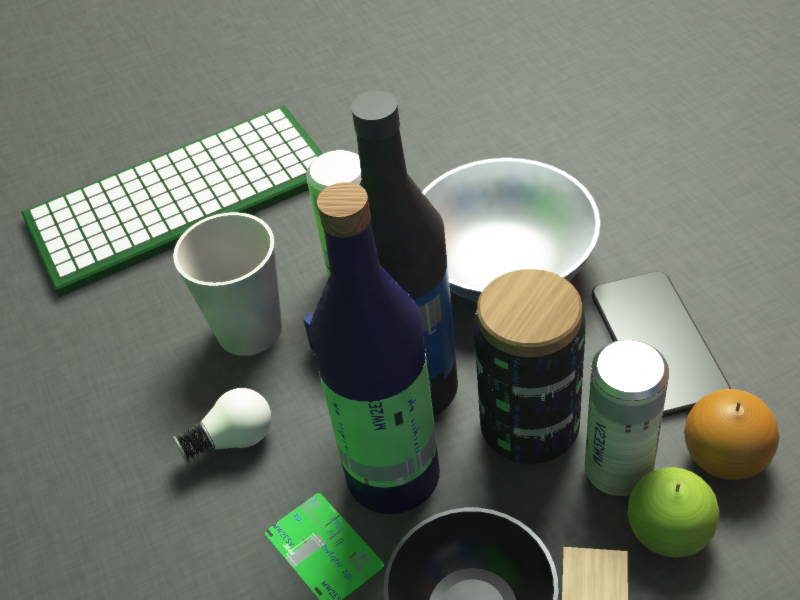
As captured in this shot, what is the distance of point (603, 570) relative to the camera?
723 mm

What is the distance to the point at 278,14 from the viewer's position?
1.297 meters

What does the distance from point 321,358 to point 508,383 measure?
0.147m

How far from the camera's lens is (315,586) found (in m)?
0.782

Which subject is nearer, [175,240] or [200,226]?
[200,226]

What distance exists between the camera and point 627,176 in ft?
3.429

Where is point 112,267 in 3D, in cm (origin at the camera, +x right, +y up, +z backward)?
(-27.9, 3.1, -101.4)

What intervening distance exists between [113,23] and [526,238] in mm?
648

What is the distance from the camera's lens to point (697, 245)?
97.5 centimetres

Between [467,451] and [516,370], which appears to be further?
[467,451]

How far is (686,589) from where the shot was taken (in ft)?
2.475

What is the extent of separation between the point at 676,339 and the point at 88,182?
0.632 meters

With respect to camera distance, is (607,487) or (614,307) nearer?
(607,487)

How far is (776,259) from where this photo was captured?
3.131 feet

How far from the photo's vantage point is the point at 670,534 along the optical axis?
2.409 ft

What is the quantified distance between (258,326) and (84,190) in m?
0.301

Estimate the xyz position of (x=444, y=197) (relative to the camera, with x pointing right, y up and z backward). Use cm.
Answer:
(4.2, 9.7, -99.4)

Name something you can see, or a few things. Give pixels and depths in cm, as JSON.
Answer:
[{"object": "bowl", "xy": [512, 221], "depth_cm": 100.7}, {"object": "bottle", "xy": [372, 364], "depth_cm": 67.8}]
